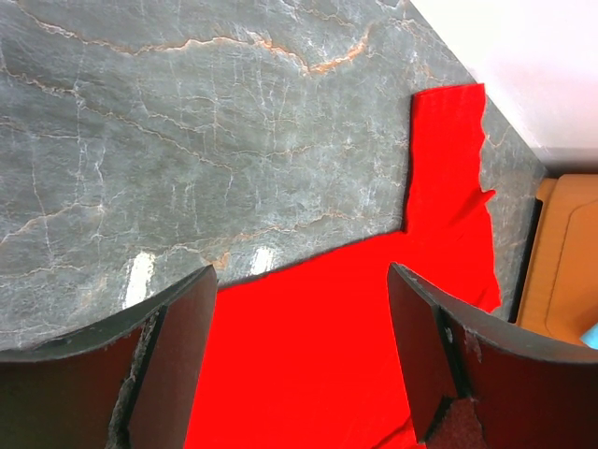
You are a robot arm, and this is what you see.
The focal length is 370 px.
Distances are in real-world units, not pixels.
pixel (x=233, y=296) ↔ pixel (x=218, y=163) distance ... 4 inches.
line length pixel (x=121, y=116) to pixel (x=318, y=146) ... 6 inches.
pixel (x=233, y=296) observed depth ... 10 inches.
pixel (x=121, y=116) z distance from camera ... 8 inches.
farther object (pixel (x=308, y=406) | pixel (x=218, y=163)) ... Pixel (x=308, y=406).
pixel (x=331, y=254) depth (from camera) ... 13 inches.
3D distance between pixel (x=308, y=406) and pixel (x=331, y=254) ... 6 inches.
